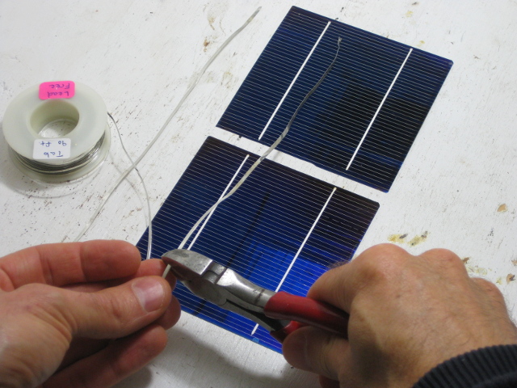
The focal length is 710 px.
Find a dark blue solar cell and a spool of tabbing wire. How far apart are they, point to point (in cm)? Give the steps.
Dark blue solar cell: at (258, 226), depth ~ 44.9 cm
Spool of tabbing wire: at (56, 131), depth ~ 47.3 cm
Difference in the image plane ~ 14.8 cm
Depth difference = 47.3 - 44.9 = 2.4 cm
Straight-line distance = sqrt(difference in the image plane**2 + depth difference**2) = sqrt(14.8**2 + 2.4**2) = 15.0 cm
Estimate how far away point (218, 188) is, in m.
0.462
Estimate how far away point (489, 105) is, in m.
0.497
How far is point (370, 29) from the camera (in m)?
0.528
